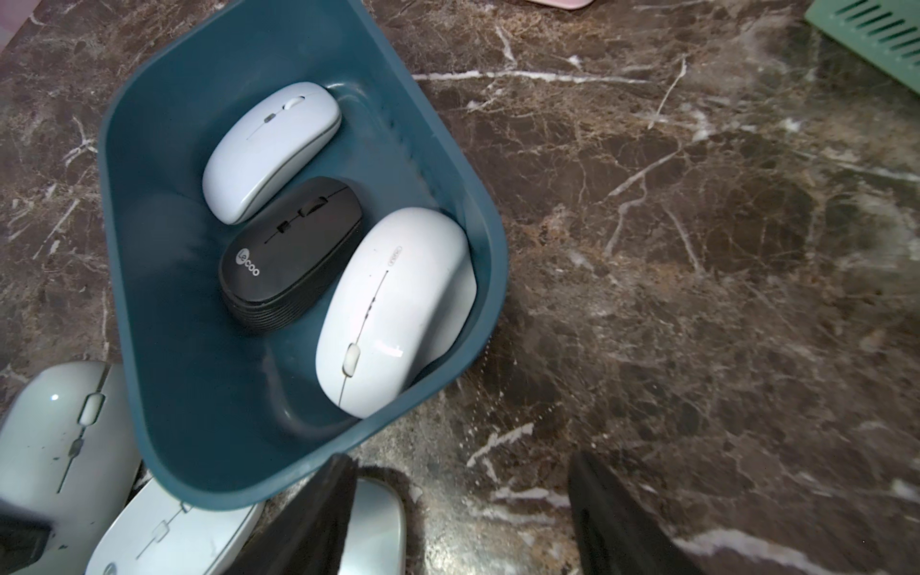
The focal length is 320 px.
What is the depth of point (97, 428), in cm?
18.4
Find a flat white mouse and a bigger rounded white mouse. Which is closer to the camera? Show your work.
Flat white mouse: at (271, 148), depth ≈ 20.9 cm
Bigger rounded white mouse: at (393, 308), depth ≈ 15.5 cm
Depths: 15.5 < 20.9
Closer: bigger rounded white mouse
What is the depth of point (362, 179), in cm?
21.7
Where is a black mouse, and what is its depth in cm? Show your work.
Pixel: (293, 254)
Opposite edges: (257, 216), (327, 287)
Size in pixels = sqrt((327 - 257)^2 + (287 - 216)^2) = 100 px
Actual size ≈ 5.7 cm
Depth = focal length * actual size / size in pixels = 320 * 5.7 / 100 = 18.2 cm
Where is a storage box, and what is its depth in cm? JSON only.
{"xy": [159, 298], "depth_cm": 16.2}
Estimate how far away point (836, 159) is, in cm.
16.6
